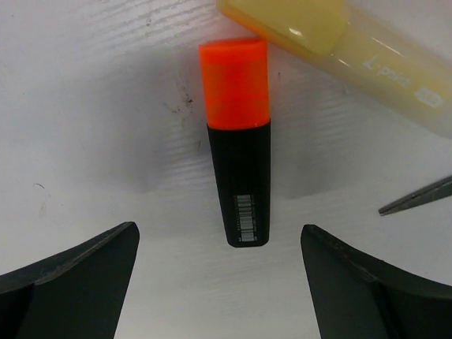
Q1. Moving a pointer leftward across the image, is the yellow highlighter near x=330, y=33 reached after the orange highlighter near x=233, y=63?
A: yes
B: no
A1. B

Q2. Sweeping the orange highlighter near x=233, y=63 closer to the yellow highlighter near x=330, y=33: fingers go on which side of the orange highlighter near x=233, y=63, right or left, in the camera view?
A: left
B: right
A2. A

